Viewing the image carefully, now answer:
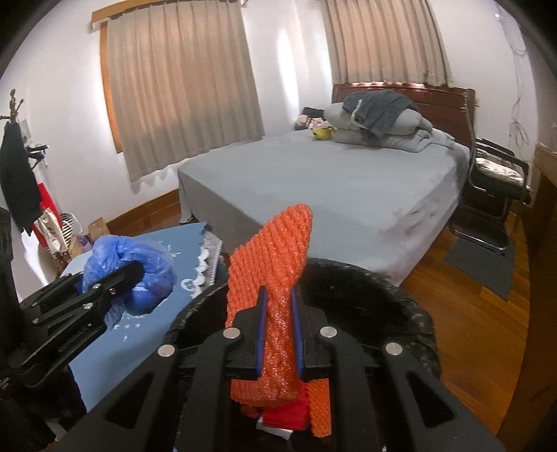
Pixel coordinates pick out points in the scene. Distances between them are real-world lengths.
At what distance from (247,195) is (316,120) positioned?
2260 mm

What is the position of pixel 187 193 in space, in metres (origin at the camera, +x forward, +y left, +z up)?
(1.643, 0.764, 0.361)

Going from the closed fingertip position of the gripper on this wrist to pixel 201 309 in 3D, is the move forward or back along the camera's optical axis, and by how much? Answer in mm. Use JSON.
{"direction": "forward", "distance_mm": 162}

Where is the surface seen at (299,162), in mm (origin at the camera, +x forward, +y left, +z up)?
(1073, -108, 389)

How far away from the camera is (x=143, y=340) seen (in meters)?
0.26

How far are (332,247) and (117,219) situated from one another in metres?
2.32

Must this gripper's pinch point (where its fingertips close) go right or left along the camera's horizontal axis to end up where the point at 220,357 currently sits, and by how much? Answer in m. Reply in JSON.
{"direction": "left", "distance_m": 0.021}

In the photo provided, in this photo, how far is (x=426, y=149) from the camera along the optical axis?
1.12 m

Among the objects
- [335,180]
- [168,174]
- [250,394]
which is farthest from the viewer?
[168,174]

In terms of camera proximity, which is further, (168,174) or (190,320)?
(168,174)

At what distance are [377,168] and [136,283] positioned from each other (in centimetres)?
98.5

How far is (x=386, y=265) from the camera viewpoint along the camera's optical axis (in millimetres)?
538

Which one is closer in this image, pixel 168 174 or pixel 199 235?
pixel 199 235

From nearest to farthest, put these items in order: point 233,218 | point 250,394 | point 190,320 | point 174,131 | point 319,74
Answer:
point 250,394, point 190,320, point 233,218, point 174,131, point 319,74

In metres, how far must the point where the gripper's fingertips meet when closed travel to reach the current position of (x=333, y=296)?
0.22

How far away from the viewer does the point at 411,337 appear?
0.20 metres

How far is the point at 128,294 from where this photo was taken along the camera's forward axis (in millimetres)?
137

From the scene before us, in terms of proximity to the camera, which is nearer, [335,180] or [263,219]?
[263,219]

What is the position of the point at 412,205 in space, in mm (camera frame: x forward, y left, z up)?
(606, -439, 105)

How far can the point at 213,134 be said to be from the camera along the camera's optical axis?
6.876 ft

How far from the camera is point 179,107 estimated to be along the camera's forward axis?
174.3 centimetres

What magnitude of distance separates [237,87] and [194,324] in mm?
2551

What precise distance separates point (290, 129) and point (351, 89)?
104.0cm

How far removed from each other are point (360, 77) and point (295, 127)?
1195mm

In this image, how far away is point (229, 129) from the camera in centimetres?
218.0

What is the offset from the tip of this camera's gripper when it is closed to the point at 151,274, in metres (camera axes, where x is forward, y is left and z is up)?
(0.024, 0.107, 0.006)

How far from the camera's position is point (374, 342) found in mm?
269
